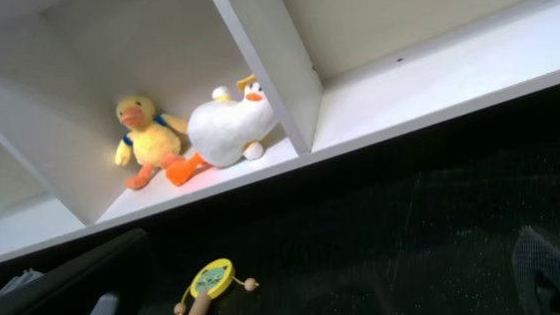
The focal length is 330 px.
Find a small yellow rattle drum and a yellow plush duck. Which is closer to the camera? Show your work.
Small yellow rattle drum: at (215, 276), depth ≈ 35.1 cm
Yellow plush duck: at (151, 140), depth ≈ 46.3 cm
Comparison: 35.1 < 46.3
Answer: small yellow rattle drum
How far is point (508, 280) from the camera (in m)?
0.23
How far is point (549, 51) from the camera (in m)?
0.29
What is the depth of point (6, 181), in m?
0.69
